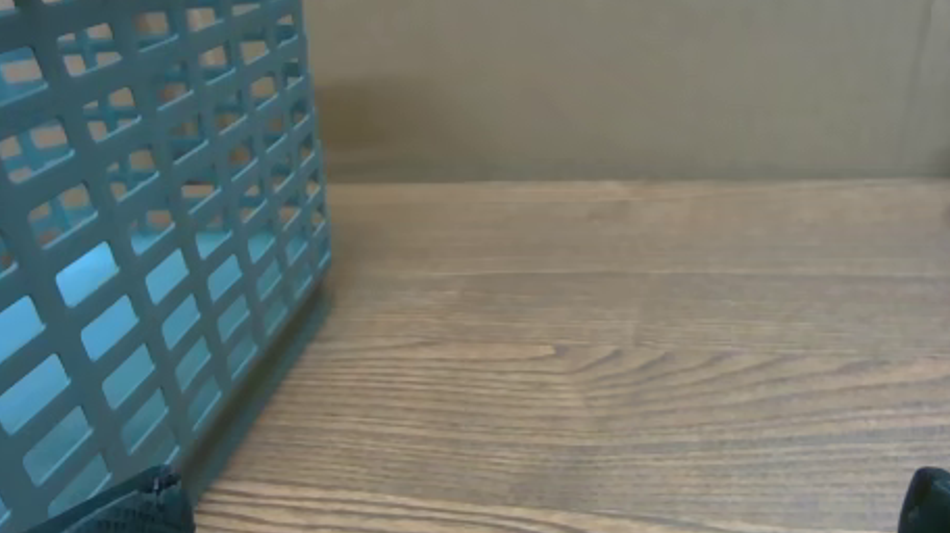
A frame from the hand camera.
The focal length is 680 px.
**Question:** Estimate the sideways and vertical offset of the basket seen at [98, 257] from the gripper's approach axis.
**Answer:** 16.2 cm left and 3.5 cm down

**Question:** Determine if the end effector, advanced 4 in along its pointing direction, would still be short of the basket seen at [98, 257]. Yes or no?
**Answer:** yes

